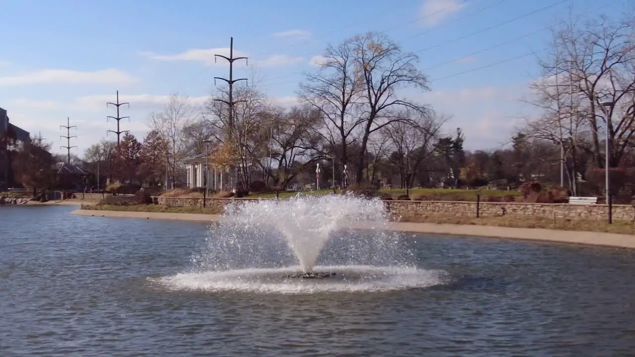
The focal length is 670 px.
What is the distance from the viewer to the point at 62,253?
83.5 feet

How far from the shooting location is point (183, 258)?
23578 millimetres

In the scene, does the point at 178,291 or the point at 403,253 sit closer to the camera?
the point at 178,291

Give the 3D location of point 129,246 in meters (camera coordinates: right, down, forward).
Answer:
(-7.75, 2.82, 27.73)

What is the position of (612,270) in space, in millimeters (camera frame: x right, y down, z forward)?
(8586, 2675, 19531)

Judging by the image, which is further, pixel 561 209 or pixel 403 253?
pixel 561 209

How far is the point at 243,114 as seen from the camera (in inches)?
2731

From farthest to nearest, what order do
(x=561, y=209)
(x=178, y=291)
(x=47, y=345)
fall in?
(x=561, y=209) → (x=178, y=291) → (x=47, y=345)

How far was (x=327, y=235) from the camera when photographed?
17.9 meters

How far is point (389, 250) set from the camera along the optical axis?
25141 mm

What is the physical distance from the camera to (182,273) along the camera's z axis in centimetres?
1936

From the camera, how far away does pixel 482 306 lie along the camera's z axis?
14.2 meters

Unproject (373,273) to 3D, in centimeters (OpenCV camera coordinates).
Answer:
(155, 265, 1864)

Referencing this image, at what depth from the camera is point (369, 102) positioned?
208ft

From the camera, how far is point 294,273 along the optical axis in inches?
720

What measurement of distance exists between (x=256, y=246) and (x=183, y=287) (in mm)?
8583

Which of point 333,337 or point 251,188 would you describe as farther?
point 251,188

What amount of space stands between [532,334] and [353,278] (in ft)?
21.8

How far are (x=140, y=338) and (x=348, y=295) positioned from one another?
5272 mm

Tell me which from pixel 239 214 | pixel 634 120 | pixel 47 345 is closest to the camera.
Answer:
pixel 47 345

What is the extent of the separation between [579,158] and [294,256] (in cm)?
4165

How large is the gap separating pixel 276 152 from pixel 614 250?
187 feet

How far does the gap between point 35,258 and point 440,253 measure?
14538 millimetres
